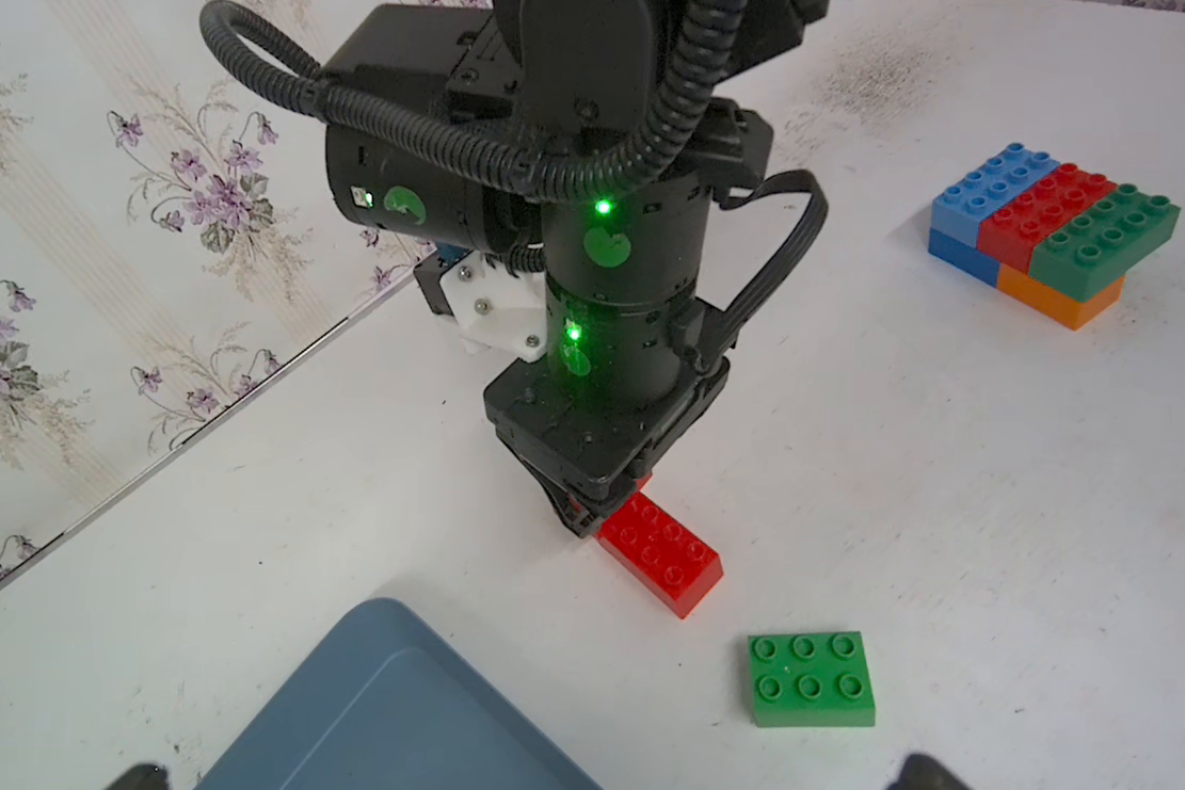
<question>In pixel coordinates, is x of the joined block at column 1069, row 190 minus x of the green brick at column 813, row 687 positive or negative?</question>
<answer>positive</answer>
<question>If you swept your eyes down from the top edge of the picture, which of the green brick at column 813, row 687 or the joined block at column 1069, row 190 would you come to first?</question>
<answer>the joined block</answer>
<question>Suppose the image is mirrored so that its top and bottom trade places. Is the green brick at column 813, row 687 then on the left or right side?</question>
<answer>right</answer>
